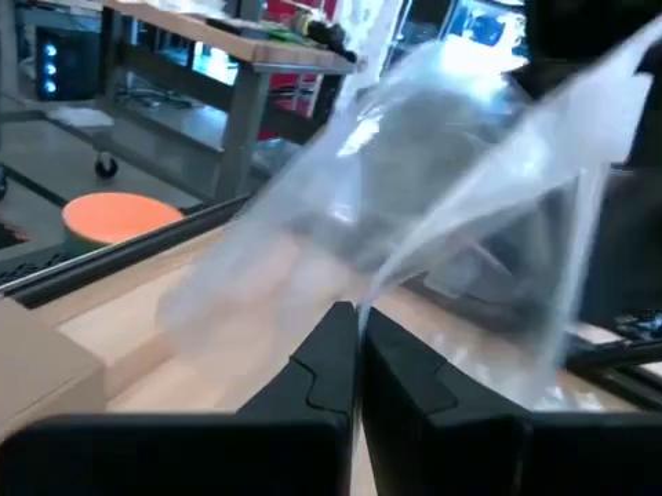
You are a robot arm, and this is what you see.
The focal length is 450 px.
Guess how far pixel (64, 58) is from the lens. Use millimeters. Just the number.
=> 2925
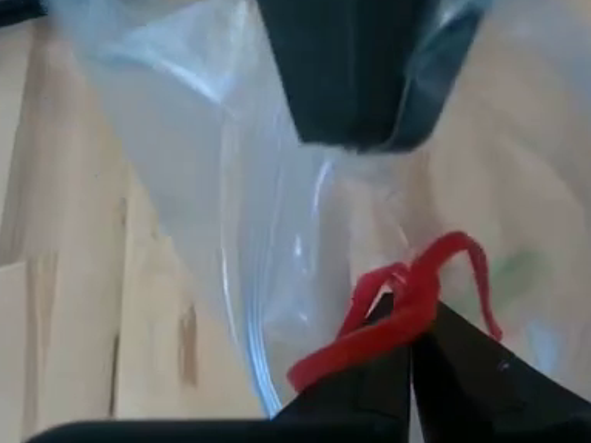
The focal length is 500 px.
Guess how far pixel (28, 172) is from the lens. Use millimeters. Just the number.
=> 352
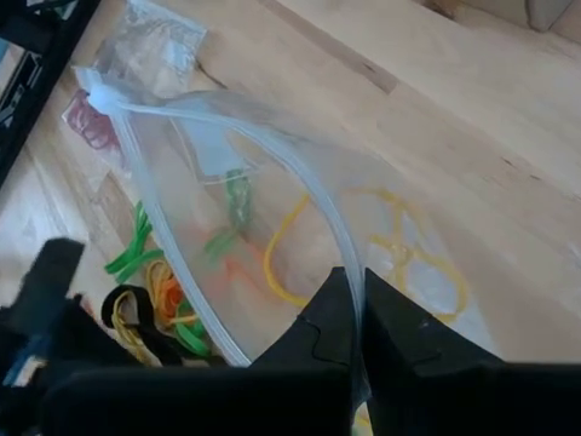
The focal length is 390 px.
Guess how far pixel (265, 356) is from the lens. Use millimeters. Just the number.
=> 61
